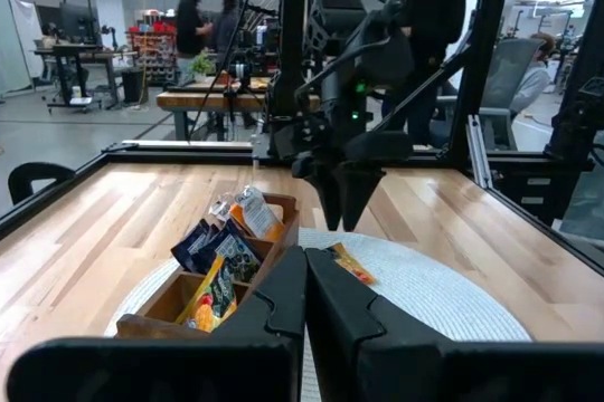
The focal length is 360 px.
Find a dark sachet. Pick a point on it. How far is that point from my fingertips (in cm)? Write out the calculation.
Where the fingertips would meet: at (310, 268), depth ≈ 11.0 cm
Dark sachet: at (192, 241), depth ≈ 32.9 cm
Ahead = object depth - fingertip depth = 32.9 - 11.0 = 21.9 cm
Right of the fingertips ≈ -8.7 cm
Down from the fingertips ≈ 1.4 cm
Straight-line distance = sqrt(ahead^2 + right^2 + down^2) = sqrt(21.9^2 + (-8.7)^2 + 1.4^2) = 23.6 cm
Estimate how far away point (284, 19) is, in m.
0.597
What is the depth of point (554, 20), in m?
3.029
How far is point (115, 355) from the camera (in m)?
0.034
